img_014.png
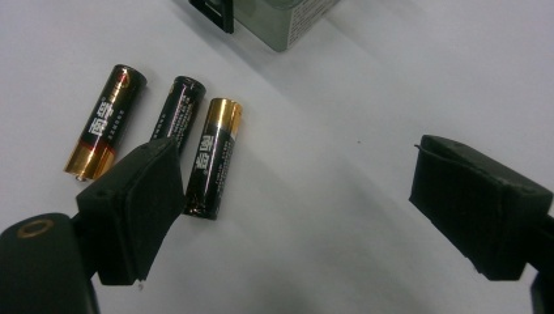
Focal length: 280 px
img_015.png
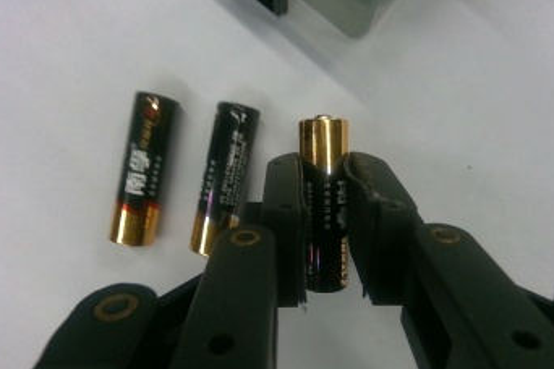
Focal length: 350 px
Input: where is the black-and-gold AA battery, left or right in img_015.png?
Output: Left.
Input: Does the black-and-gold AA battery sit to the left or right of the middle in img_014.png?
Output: Left.
